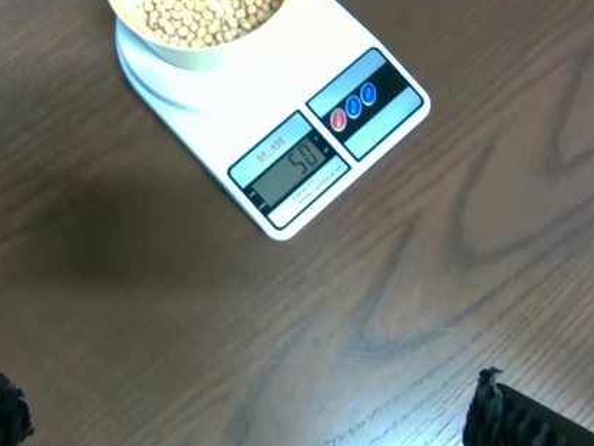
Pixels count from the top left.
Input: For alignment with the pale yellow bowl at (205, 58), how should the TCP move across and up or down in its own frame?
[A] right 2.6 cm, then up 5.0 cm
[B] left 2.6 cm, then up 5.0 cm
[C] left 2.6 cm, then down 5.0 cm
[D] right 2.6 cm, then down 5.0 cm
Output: B
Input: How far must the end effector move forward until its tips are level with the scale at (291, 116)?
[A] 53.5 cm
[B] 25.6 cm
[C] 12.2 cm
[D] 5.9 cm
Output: B
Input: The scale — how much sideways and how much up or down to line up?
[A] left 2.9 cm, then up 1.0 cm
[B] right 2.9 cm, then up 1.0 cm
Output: B
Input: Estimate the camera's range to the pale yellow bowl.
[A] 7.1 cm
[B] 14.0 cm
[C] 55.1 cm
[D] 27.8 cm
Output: D
